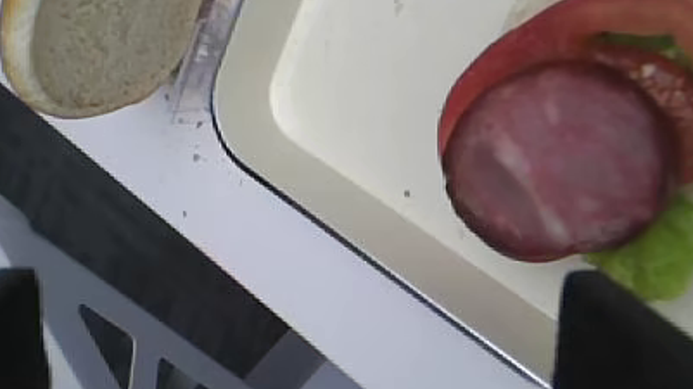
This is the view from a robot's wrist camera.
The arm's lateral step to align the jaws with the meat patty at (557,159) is 0.07 m right.
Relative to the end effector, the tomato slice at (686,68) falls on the right.
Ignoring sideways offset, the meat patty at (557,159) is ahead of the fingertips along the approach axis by 0.11 m.
